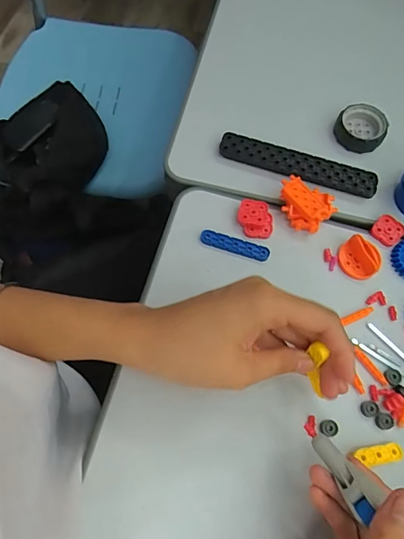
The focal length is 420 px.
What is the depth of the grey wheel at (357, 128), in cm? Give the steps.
Edges: (333, 128), (388, 128)
Physical size: about 5.5 cm
Apparent size = 388 - 333 = 55 px
Depth = focal length * physical size / apparent size = 420 * 5.5 / 55 = 42.0 cm
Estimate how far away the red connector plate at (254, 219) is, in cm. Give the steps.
Edges: (254, 200), (254, 238)
Physical size: about 3.5 cm
Apparent size = 238 - 200 = 38 px
Depth = focal length * physical size / apparent size = 420 * 3.5 / 38 = 38.7 cm
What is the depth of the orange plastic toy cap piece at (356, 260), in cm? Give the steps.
Edges: (343, 243), (375, 274)
Physical size: about 4.0 cm
Apparent size = sqrt((375 - 343)^2 + (274 - 243)^2) = 45 px
Depth = focal length * physical size / apparent size = 420 * 4.0 / 45 = 37.3 cm
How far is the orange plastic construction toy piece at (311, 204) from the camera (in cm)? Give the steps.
Edges: (299, 177), (299, 230)
Physical size: about 4.8 cm
Apparent size = 230 - 177 = 53 px
Depth = focal length * physical size / apparent size = 420 * 4.8 / 53 = 38.0 cm
